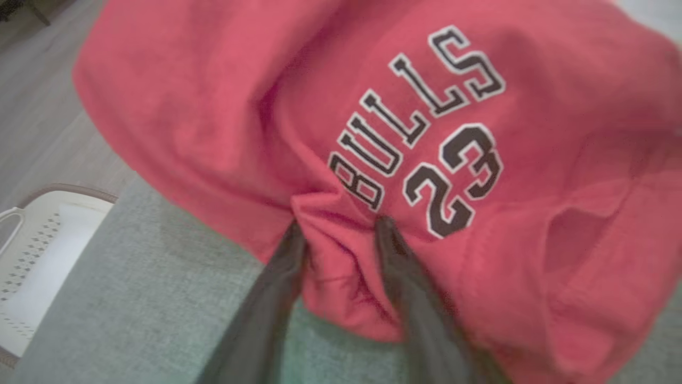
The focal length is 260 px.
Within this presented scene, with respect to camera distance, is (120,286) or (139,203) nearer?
(120,286)

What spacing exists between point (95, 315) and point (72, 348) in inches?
0.69

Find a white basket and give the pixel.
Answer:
(43, 256)

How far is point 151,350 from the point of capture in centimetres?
10.6

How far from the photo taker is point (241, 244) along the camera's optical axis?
0.115 metres

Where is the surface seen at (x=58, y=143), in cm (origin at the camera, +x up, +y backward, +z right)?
(17.0, -69.1, -79.6)

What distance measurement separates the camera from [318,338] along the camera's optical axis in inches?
3.84

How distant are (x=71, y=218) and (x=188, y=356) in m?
0.559

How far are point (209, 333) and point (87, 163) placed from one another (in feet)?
2.729

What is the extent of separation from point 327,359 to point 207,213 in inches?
2.92

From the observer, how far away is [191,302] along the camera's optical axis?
112 millimetres

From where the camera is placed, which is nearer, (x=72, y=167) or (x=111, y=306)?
(x=111, y=306)

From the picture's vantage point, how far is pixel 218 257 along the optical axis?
11.9 centimetres

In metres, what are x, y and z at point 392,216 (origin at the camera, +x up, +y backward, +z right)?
(-0.005, -0.100, 0.020)

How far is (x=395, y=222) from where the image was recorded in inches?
3.88

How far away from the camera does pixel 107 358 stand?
4.24 inches

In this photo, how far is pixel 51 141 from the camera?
2.281 ft

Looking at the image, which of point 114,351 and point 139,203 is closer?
point 114,351
